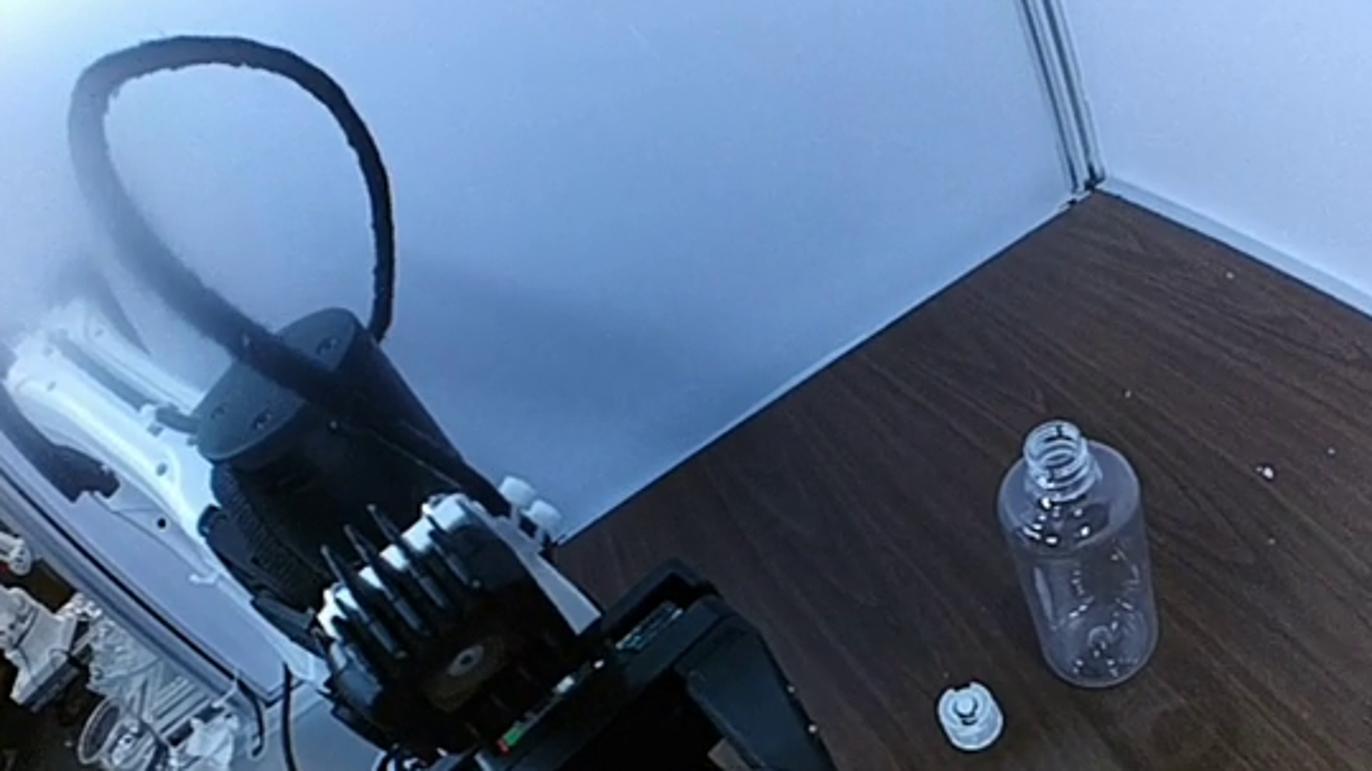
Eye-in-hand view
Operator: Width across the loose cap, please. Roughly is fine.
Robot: 4 cm
